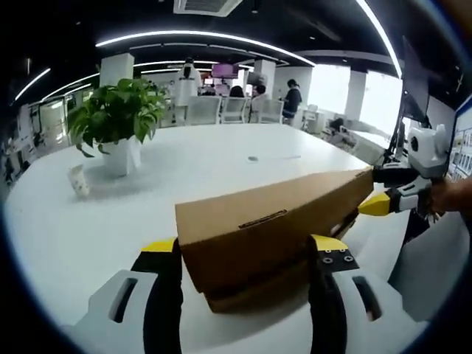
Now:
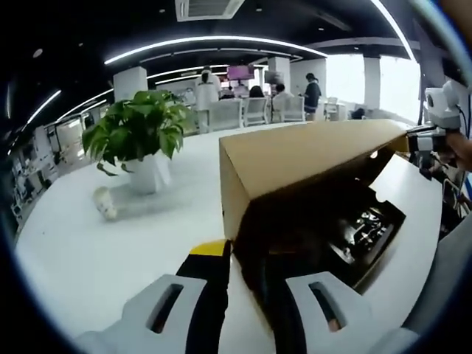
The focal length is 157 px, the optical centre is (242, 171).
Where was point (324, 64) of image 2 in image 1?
[310, 72]
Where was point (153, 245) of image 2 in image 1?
[119, 221]
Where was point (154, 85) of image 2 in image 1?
[140, 73]
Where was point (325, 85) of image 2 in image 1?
[308, 92]
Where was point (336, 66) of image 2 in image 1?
[322, 75]
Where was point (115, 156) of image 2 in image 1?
[93, 138]
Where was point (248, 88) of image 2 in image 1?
[229, 87]
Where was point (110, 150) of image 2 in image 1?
[90, 130]
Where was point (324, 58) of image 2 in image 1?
[311, 67]
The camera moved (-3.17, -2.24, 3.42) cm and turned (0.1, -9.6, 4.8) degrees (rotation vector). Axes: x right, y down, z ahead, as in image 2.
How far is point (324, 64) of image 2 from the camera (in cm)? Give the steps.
Match in image 1: (310, 72)
Lens distortion: too large to triangulate
Depth by eye ≈ 439.5 cm
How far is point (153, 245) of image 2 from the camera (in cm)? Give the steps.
Match in image 1: (119, 221)
Lens distortion: too large to triangulate
Depth by eye ≈ 26.8 cm
